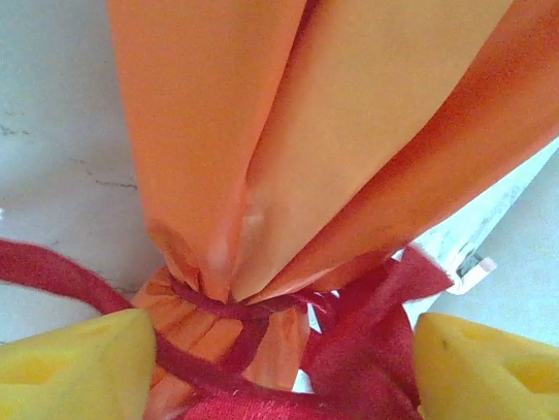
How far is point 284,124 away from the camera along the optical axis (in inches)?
3.41

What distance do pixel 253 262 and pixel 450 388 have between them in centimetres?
5.6

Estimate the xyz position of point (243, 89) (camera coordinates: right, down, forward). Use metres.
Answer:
(-0.007, -0.024, 0.082)

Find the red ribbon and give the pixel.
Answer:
(251,415)

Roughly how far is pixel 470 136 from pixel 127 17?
7.8 centimetres

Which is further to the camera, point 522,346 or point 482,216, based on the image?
point 482,216

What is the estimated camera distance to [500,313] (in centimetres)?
58.2

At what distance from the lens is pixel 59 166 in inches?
4.54

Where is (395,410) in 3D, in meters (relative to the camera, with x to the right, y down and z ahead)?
(0.028, 0.049, 0.098)

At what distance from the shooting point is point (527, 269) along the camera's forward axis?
22.14 inches

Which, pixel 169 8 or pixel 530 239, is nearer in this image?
pixel 169 8

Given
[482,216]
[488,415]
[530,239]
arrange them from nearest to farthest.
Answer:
[488,415]
[482,216]
[530,239]

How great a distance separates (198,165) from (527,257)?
1.972ft

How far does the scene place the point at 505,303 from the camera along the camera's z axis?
578mm

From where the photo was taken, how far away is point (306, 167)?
0.298 feet

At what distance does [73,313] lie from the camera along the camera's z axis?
153 millimetres

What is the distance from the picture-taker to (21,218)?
11.8 cm

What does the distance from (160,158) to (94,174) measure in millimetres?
43

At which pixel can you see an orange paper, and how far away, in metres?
[343,116], 0.084 metres
